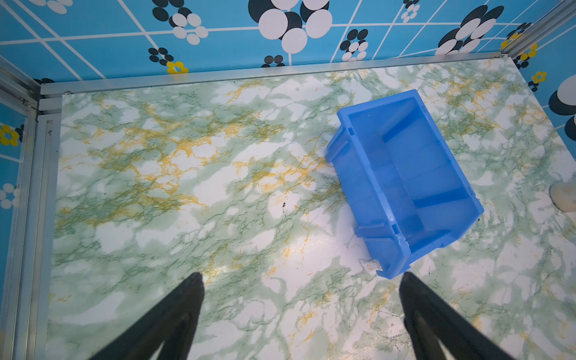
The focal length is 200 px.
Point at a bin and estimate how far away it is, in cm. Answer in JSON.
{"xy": [401, 175], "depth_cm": 40.4}
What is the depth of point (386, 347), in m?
0.319
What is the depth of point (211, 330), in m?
0.282
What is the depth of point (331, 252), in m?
0.344
